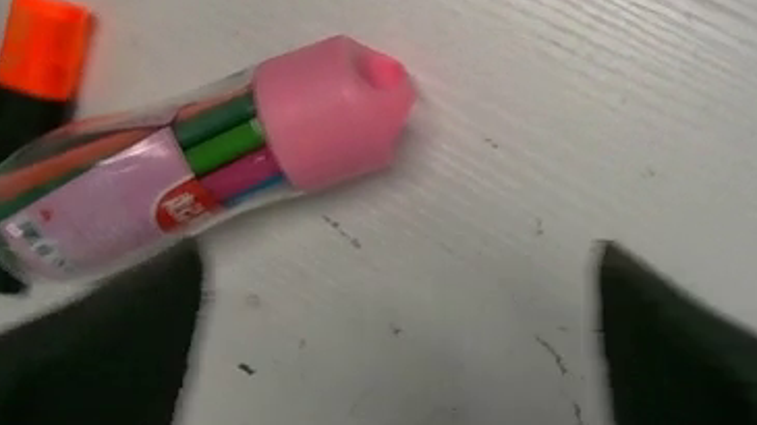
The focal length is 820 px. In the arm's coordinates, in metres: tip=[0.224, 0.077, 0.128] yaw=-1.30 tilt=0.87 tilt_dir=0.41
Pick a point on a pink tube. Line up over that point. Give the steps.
Pink tube: pixel (193, 164)
Where the gripper would land: (472, 207)
Offset right in the picture ≈ -0.077 m
Offset up in the picture ≈ 0.015 m
Picture right, in the arm's axes = (cos(yaw), sin(yaw)) = (cos(-1.30), sin(-1.30)) = (0.267, -0.964)
Picture up, in the arm's axes = (-sin(yaw), cos(yaw)) = (0.964, 0.267)
Move = offset right × picture right + offset up × picture up = -0.077 × (0.267, -0.964) + 0.015 × (0.964, 0.267) = (-0.006, 0.078) m
Target = tip + move = (0.224, 0.077) + (-0.006, 0.078) = (0.218, 0.155) m
Length of the move = √((-0.006)² + 0.078²) = 0.078 m
Lined up before moving (within 0.02 m)? 0.078 ≥ 0.02, so no
